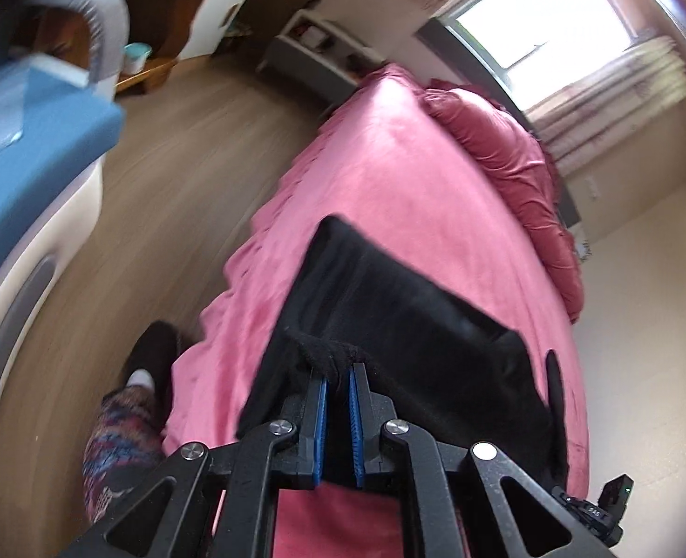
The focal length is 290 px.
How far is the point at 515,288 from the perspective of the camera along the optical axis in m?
0.57

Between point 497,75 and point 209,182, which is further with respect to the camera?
point 497,75

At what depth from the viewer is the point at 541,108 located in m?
1.27

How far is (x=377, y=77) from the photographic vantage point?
102.6 centimetres

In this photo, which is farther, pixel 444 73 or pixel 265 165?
pixel 444 73

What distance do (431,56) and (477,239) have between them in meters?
1.40

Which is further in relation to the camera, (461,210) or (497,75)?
(497,75)

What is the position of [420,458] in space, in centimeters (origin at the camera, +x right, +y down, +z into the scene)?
(2.1, 4.7, 6.3)

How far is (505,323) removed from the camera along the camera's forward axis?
16.87 inches

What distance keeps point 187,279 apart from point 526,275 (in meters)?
0.92

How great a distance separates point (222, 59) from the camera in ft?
3.56

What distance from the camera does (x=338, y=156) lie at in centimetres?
41.1

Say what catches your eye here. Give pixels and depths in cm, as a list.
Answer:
- crumpled pink duvet (507, 155): 93.9 cm
- pink bed (400, 164): 44.5 cm

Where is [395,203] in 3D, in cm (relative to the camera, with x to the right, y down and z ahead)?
(6.9, -10.1, 36.8)

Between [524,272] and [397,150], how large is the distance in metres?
0.53

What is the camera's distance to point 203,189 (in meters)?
0.73

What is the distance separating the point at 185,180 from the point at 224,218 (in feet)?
0.57

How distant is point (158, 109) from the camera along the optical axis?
71.8 cm
